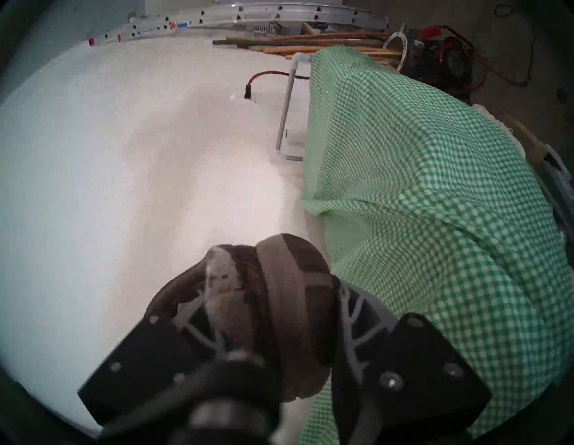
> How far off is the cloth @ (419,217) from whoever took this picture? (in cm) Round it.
16 centimeters.
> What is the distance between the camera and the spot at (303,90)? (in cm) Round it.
107 centimeters.
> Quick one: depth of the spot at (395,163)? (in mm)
207 millimeters.
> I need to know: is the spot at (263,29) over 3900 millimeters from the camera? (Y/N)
N.
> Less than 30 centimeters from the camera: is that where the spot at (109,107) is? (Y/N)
N.
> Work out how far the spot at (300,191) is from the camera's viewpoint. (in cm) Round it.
62 centimeters.
